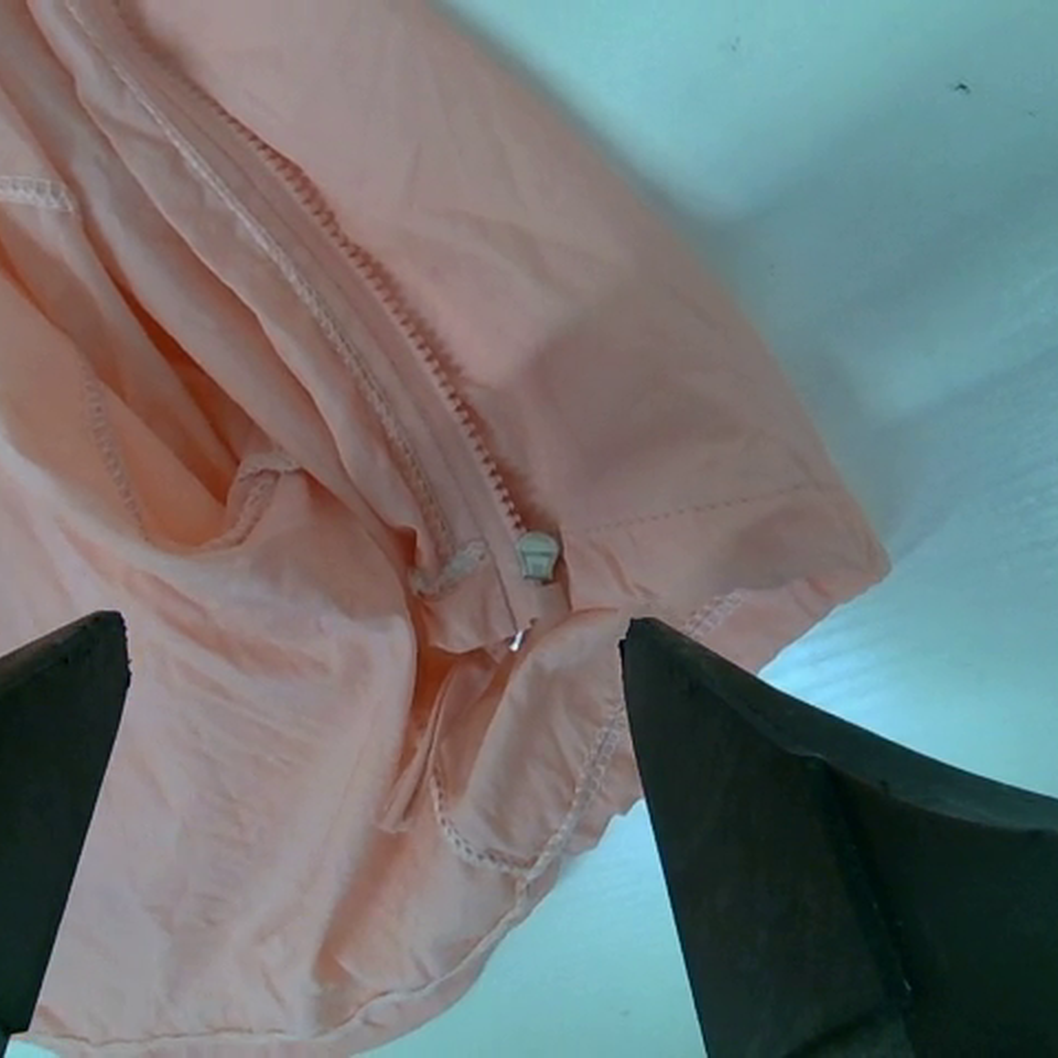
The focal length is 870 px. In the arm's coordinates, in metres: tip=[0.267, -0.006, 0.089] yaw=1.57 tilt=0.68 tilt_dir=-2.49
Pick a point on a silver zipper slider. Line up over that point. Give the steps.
Silver zipper slider: pixel (541, 549)
Going straight down, the gripper lands at: (511, 512)
Gap right in the picture ≈ 0.008 m
Gap up in the picture ≈ -0.009 m
Picture right, in the arm's axes = (cos(yaw), sin(yaw)) = (cos(1.57), sin(1.57)) = (0.001, 1.000)
Picture up, in the arm's axes = (-sin(yaw), cos(yaw)) = (-1.000, 0.001)
Move = gap right · picture right + gap up · picture up = 0.008 · (0.001, 1.000) + (-0.009) · (-1.000, 0.001) = (0.009, 0.008) m
New position = tip + move = (0.267, -0.006) + (0.009, 0.008) = (0.276, 0.002) m
Distance to move = √(0.009² + 0.008²) = 0.012 m
Lined up before the move (within 0.02 m)? 0.012 < 0.02, so yes
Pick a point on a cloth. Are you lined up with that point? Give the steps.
Cloth: pixel (236, 325)
Going straight down, the gripper lands at: (511, 512)
Gap right in the picture ≈ -0.063 m
Gap up in the picture ≈ 0.042 m
Picture right, in the arm's axes = (cos(yaw), sin(yaw)) = (cos(1.57), sin(1.57)) = (0.001, 1.000)
Picture up, in the arm's axes = (-sin(yaw), cos(yaw)) = (-1.000, 0.001)
Move = gap right · picture right + gap up · picture up = -0.063 · (0.001, 1.000) + 0.042 · (-1.000, 0.001) = (-0.042, -0.063) m
New position = tip + move = (0.267, -0.006) + (-0.042, -0.063) = (0.225, -0.069) m
Distance to move = √((-0.042)² + (-0.063)²) = 0.076 m
Lined up (within 0.02 m)? 0.076 ≥ 0.02, so no
